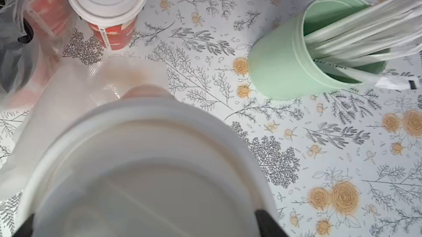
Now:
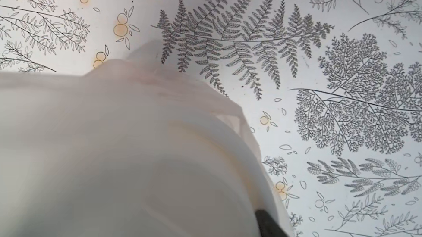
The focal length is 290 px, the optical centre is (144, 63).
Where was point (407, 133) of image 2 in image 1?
[269, 180]
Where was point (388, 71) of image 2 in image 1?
[250, 142]
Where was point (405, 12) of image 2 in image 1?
[252, 108]
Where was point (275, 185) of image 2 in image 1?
hidden
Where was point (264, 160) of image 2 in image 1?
hidden
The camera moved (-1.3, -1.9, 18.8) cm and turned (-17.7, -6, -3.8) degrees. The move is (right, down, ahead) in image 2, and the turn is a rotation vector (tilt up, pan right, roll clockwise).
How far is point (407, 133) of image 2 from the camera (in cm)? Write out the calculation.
In image 1: (269, 180)
Lens distortion: small, but non-square pixels can throw off triangulation
Estimated depth ≈ 27.1 cm
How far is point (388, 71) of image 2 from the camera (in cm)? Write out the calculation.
In image 1: (250, 142)
Lens distortion: small, but non-square pixels can throw off triangulation
Estimated depth ≈ 26.7 cm
